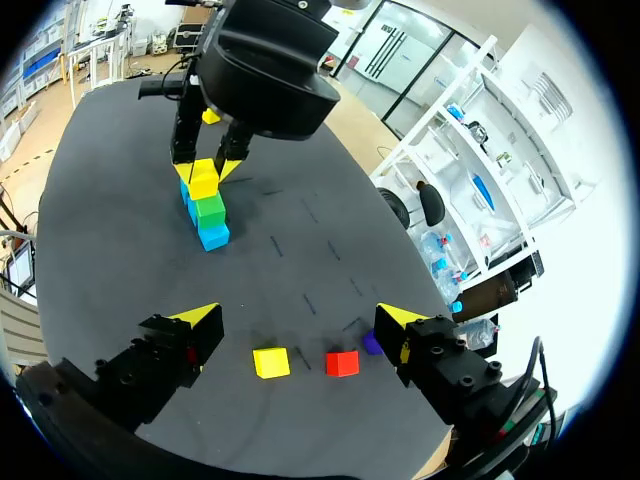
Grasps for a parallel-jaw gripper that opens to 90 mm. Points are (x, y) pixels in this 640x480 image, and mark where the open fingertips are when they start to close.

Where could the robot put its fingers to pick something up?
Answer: [[245, 364], [289, 358]]

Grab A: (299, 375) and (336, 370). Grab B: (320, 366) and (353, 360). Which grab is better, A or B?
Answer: B

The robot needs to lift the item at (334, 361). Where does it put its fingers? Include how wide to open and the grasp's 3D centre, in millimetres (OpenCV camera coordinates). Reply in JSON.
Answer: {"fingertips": [[326, 337], [345, 387]], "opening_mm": 76, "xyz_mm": [37, 165, 230]}

